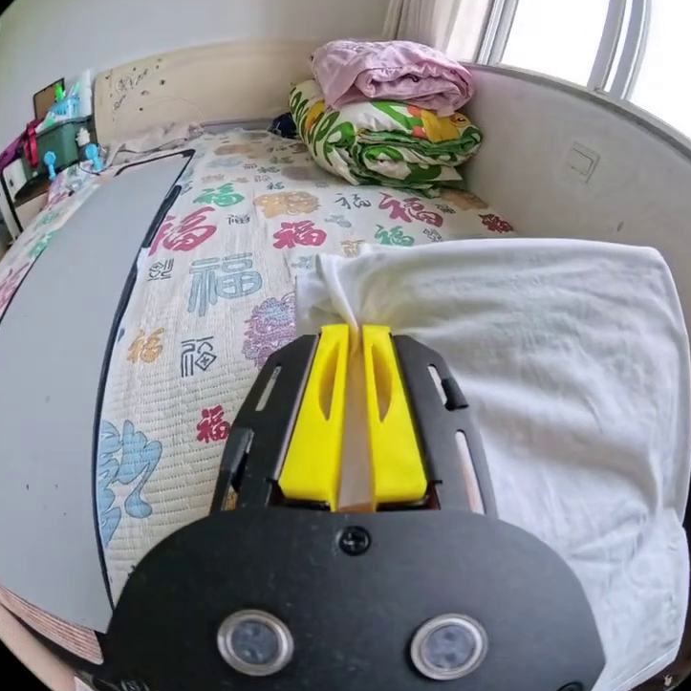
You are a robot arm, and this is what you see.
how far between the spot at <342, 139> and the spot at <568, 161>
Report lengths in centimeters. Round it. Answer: 124 centimeters
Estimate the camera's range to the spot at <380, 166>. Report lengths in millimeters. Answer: 1399 millimeters
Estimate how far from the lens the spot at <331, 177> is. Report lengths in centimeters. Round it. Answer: 152 centimeters
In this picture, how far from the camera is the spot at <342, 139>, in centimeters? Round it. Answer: 124 centimeters
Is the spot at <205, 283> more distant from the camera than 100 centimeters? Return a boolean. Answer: false
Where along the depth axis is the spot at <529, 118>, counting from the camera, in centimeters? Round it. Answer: 98 centimeters
